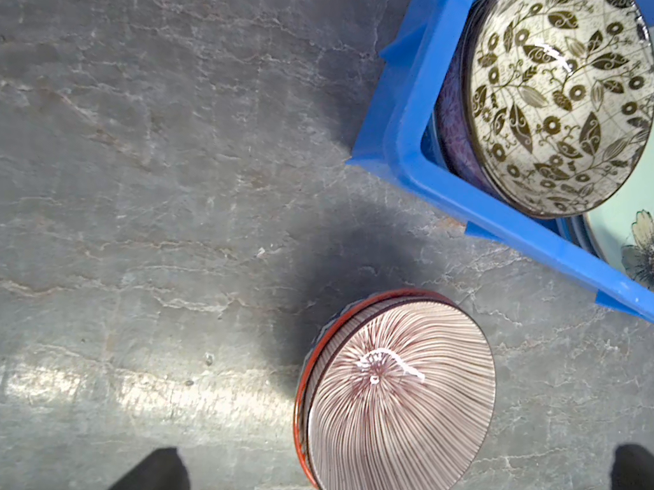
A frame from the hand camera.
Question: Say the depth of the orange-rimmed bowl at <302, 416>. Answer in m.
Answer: 0.221 metres

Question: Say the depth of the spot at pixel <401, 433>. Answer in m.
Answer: 0.267 metres

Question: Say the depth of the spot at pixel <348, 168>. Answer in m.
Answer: 0.273 metres

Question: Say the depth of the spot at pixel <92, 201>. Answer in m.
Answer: 0.237 metres

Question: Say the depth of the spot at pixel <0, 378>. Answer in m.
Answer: 0.237 metres

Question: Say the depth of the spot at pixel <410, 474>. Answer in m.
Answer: 0.249 metres

